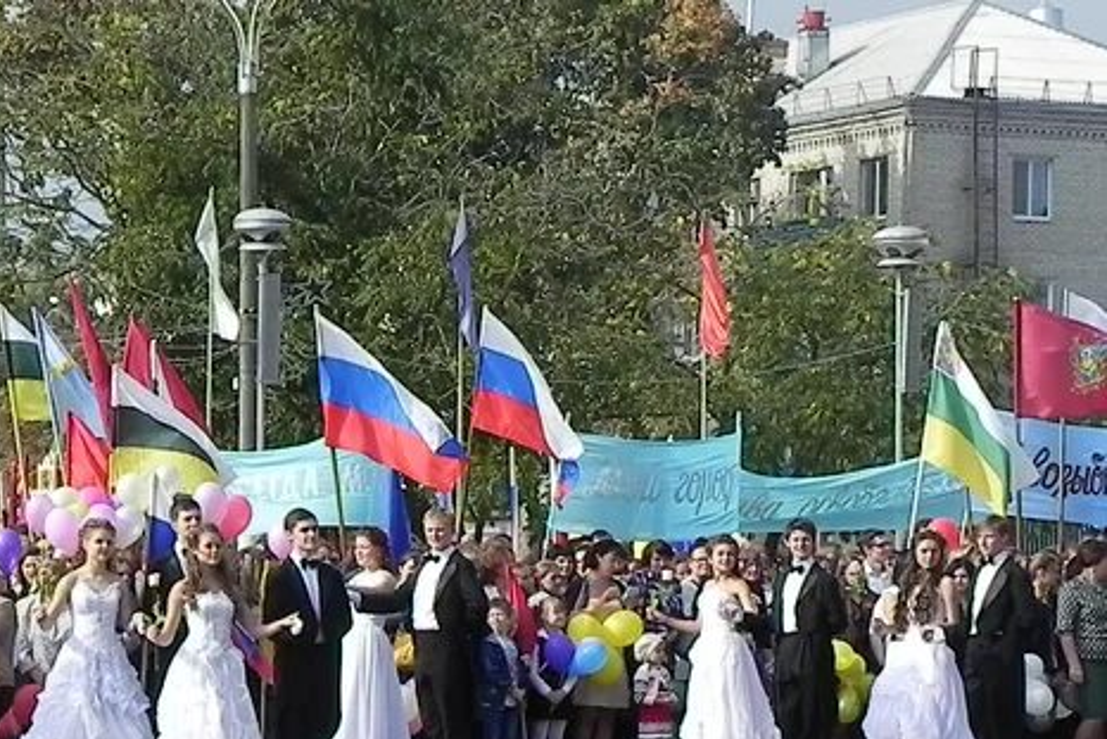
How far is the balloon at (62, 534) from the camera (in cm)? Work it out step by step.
Edge pixels: (62, 507), (62, 555)
Actual size ≈ 29.0 cm
Size in pixels = 555 − 507 = 48 px
Focal length ≈ 3440 px
Distance = focal length × actual size / size in pixels = 3440 × 29.0 / 48 = 2078.3 cm
